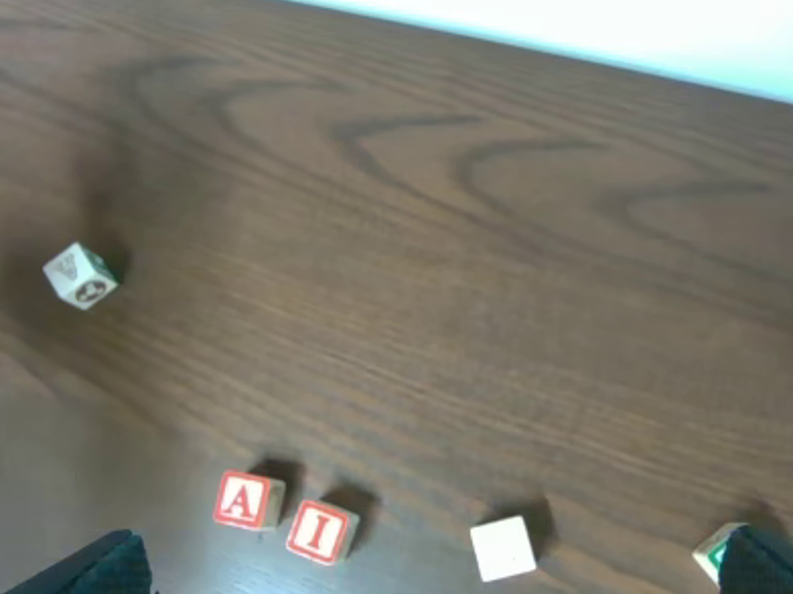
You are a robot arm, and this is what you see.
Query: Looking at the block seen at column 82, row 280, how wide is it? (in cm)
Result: approx. 3.8 centimeters
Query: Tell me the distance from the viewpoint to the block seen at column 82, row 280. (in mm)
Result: approx. 449 millimeters
